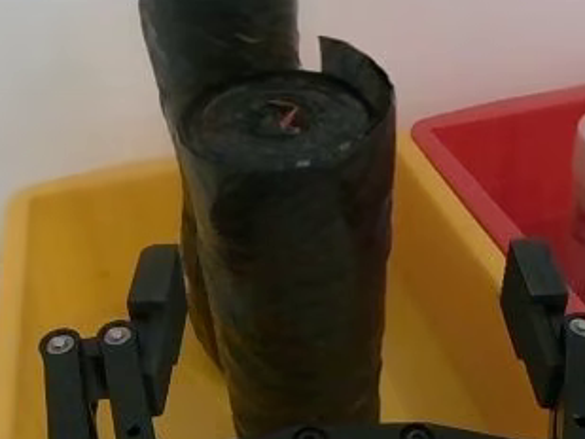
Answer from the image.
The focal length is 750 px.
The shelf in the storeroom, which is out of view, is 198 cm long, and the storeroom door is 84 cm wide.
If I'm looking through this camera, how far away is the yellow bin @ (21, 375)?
The camera is 258 millimetres from the yellow bin @ (21, 375).
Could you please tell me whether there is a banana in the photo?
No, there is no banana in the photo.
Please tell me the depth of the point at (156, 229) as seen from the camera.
Looks like 371 millimetres.
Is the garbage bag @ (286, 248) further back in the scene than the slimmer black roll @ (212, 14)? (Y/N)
N.
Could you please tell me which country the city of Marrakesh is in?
Marrakesh is in Morocco.
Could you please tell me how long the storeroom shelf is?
The storeroom shelf is 198 cm long.
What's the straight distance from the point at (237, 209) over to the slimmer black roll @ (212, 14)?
I get 94 millimetres.
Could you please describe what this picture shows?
A black gripper is positioned around dark rolls standing in a yellow bin, with a red bin beside it and a pale wall behind.
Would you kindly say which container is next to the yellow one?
The red bin
